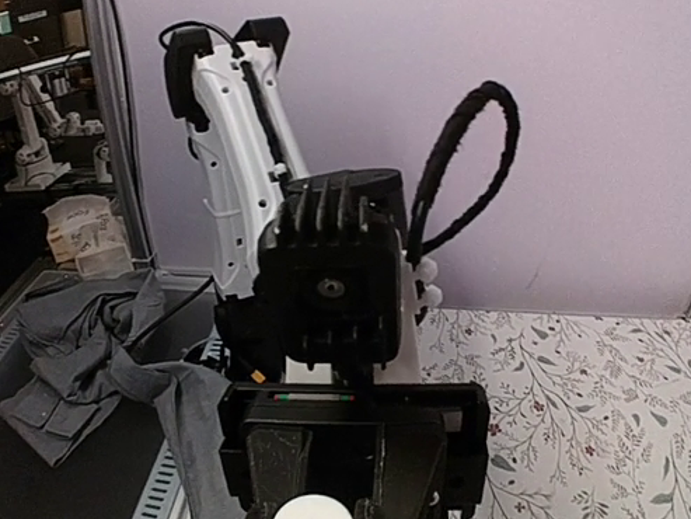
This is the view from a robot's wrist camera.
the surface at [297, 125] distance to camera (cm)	66.9
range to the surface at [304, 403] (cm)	16.5
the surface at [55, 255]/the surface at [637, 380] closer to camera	surface at [637, 380]
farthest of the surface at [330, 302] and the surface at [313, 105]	surface at [313, 105]
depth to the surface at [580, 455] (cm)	49.4
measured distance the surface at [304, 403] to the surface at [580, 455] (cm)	48.0
